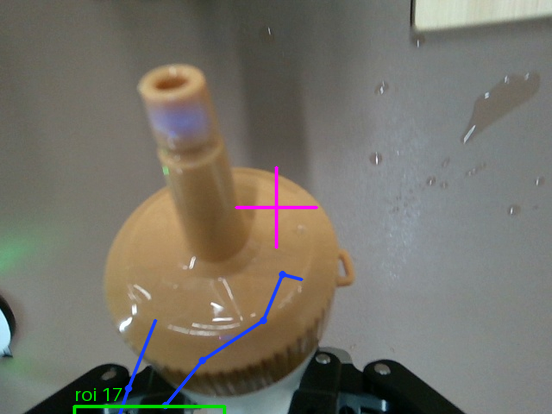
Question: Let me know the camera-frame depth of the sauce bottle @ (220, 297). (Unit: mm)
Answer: 77 mm.

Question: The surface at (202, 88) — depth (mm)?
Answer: 325 mm.

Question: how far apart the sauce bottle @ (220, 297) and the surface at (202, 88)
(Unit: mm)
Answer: 290 mm.

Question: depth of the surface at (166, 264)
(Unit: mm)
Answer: 82 mm.

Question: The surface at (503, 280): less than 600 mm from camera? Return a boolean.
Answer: True

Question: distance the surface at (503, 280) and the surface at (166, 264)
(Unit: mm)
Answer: 357 mm.

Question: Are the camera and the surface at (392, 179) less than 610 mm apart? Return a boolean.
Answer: True

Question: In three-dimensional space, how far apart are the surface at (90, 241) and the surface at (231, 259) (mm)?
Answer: 424 mm.

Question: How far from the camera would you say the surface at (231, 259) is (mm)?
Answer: 85 mm.

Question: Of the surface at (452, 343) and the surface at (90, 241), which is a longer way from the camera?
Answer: The surface at (90, 241).

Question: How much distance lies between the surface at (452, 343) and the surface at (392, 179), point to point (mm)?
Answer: 201 mm.

